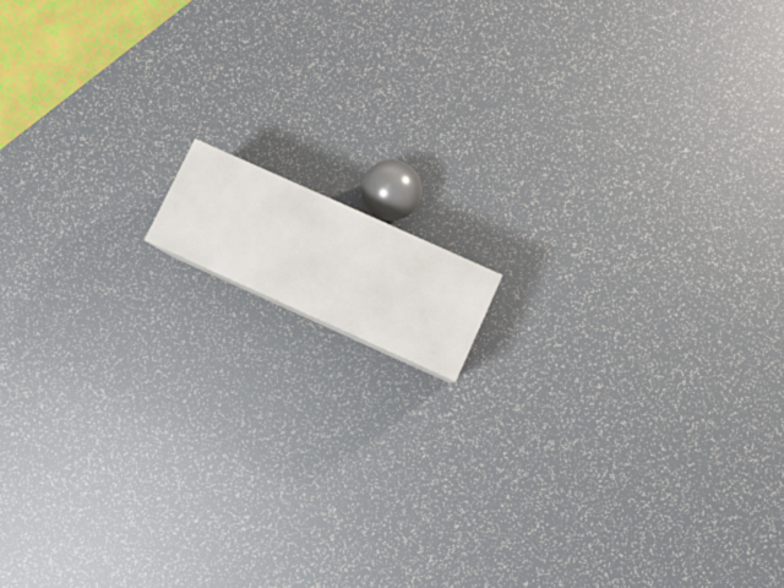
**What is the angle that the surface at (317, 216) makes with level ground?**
0°

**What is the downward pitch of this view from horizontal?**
83°

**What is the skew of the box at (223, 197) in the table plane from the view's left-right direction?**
24°

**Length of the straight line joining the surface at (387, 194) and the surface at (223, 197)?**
122 mm

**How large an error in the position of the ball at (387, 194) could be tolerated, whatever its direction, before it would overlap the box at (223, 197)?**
11 mm

